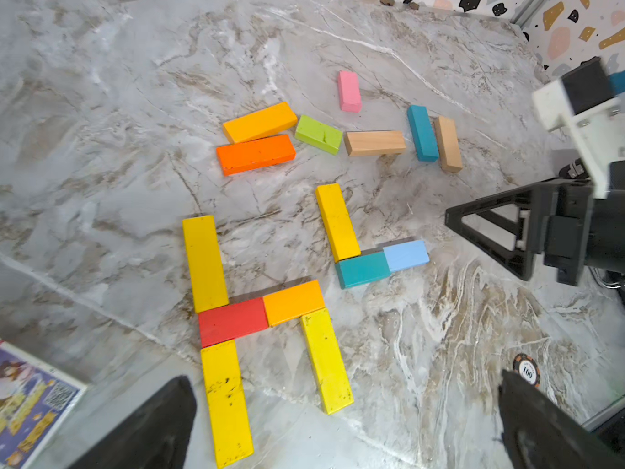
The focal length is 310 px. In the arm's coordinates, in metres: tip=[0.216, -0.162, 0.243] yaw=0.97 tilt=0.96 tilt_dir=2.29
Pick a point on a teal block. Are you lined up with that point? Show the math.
Teal block: at (361, 269)
Going straight down, the gripper lands at: (262, 380)
Offset right in the image ≈ 0.097 m
Offset up in the image ≈ 0.106 m
Image right, in the arm's axes = (cos(yaw), sin(yaw)) = (cos(0.97), sin(0.97)) = (0.565, 0.825)
Image up, in the arm's axes = (-sin(yaw), cos(yaw)) = (-0.825, 0.565)
Move = offset right × image right + offset up × image up = 0.097 × (0.565, 0.825) + 0.106 × (-0.825, 0.565) = (-0.033, 0.140) m
Goal = tip + move = (0.216, -0.162) + (-0.033, 0.140) = (0.183, -0.022) m
Distance to move = √((-0.033)² + 0.140²) = 0.144 m
Lined up (within 0.02 m)? 0.144 ≥ 0.02, so no
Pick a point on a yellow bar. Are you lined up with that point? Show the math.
Yellow bar: at (328, 363)
Going straight down, the gripper lands at: (262, 380)
Offset right in the image ≈ 0.060 m
Offset up in the image ≈ 0.013 m
Image right, in the arm's axes = (cos(yaw), sin(yaw)) = (cos(0.97), sin(0.97)) = (0.565, 0.825)
Image up, in the arm's axes = (-sin(yaw), cos(yaw)) = (-0.825, 0.565)
Move = offset right × image right + offset up × image up = 0.060 × (0.565, 0.825) + 0.013 × (-0.825, 0.565) = (0.023, 0.057) m
Goal = tip + move = (0.216, -0.162) + (0.023, 0.057) = (0.239, -0.105) m
Distance to move = √(0.023² + 0.057²) = 0.061 m
Lined up (within 0.02 m)? 0.061 ≥ 0.02, so no
